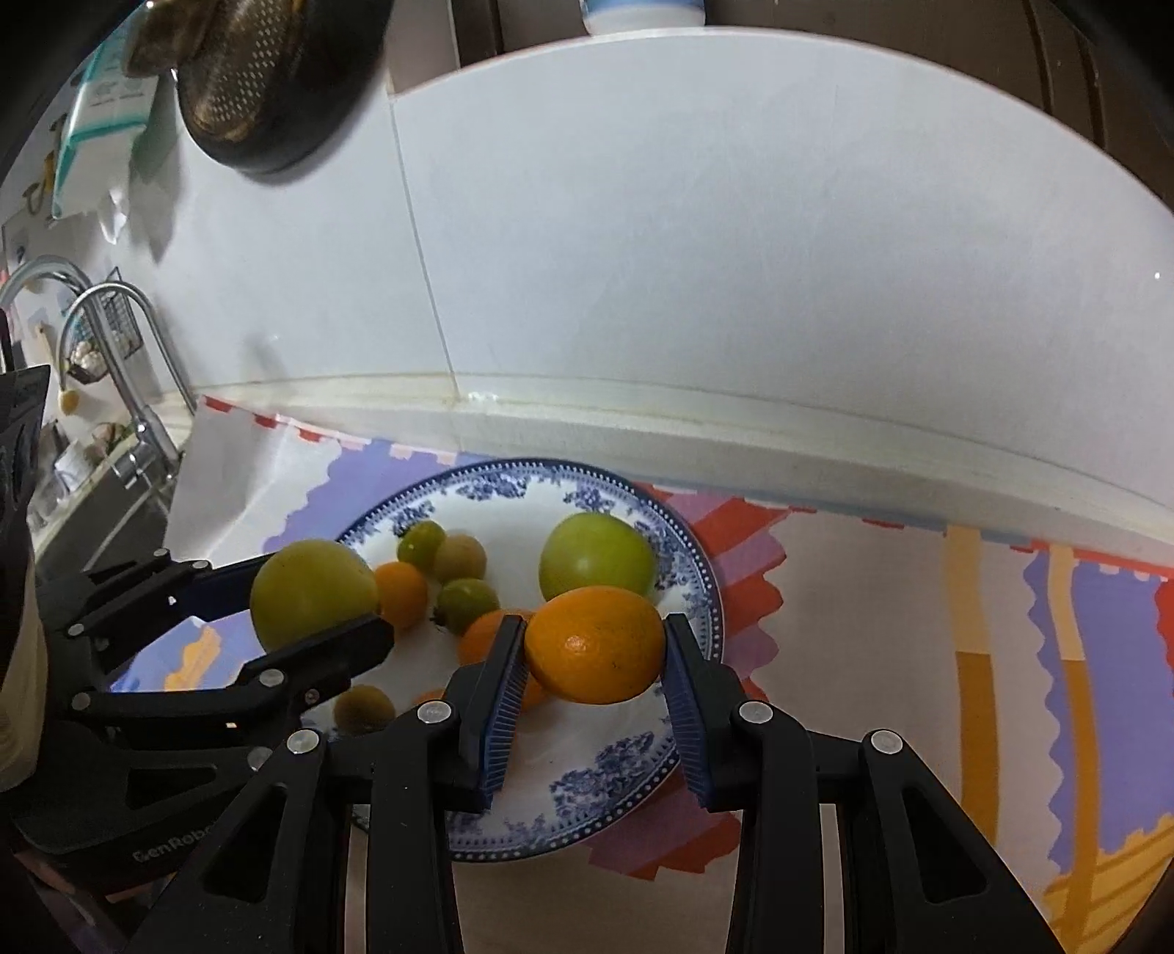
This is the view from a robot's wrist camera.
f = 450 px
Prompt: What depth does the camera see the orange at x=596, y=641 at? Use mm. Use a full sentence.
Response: Measured from the camera, the orange at x=596, y=641 is 102 millimeters away.

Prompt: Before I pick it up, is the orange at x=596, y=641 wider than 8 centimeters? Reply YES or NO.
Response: NO.

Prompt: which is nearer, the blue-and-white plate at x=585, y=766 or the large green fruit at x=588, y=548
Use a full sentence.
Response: Between the blue-and-white plate at x=585, y=766 and the large green fruit at x=588, y=548, the one closer to the camera is the blue-and-white plate.

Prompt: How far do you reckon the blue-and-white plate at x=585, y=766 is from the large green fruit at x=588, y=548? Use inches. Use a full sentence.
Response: The direct distance between the blue-and-white plate at x=585, y=766 and the large green fruit at x=588, y=548 works out to 3 inches.

